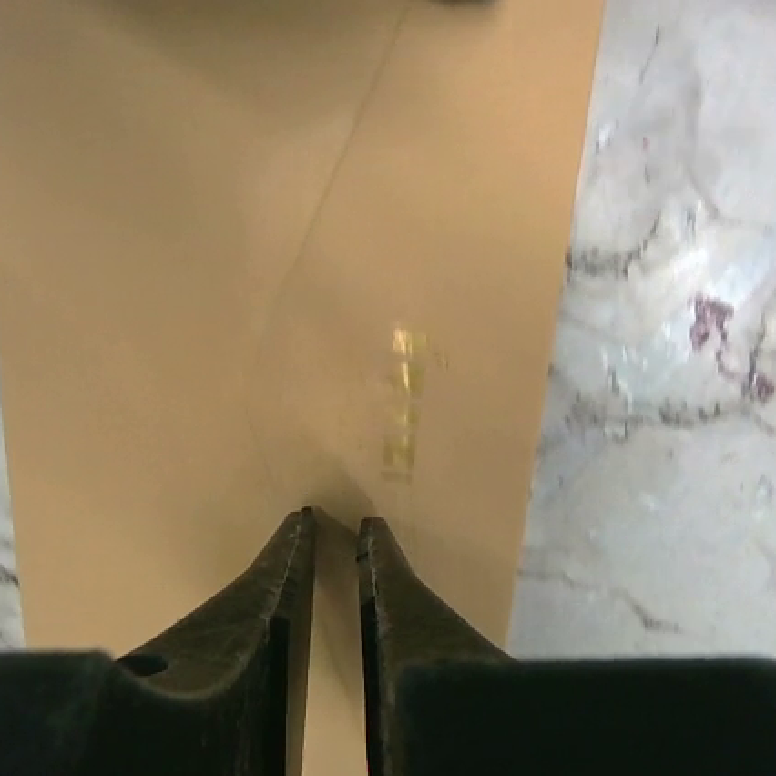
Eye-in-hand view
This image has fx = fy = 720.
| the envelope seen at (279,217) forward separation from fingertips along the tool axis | 35 millimetres |
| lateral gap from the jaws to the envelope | 11 millimetres left |
